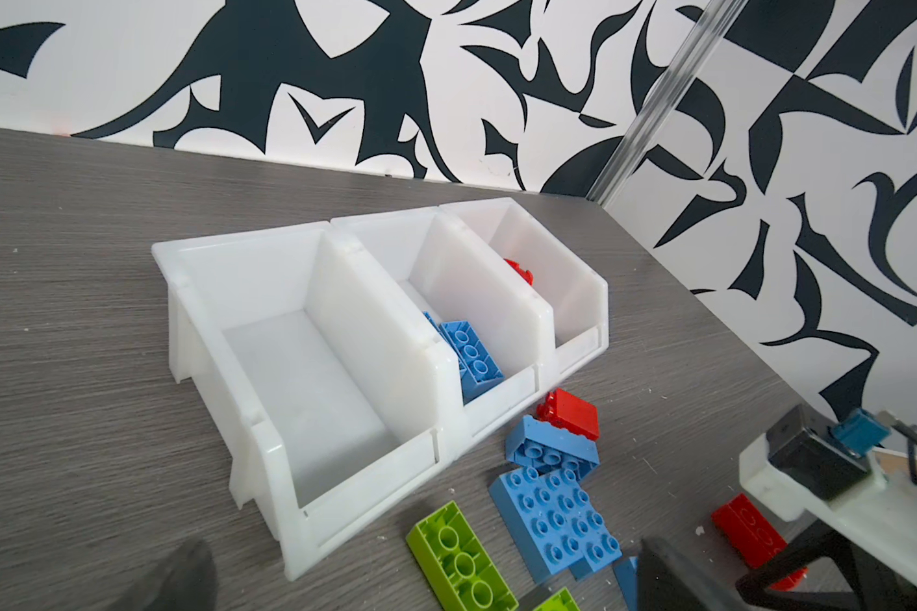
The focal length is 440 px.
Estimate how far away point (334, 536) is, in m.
0.23
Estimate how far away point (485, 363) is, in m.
0.38
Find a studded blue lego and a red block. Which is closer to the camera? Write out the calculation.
Studded blue lego: at (558, 531), depth ≈ 29.3 cm
Red block: at (567, 411), depth ≈ 35.8 cm
Depths: 29.3 < 35.8
Closer to the camera: studded blue lego
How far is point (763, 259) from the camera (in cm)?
70.3
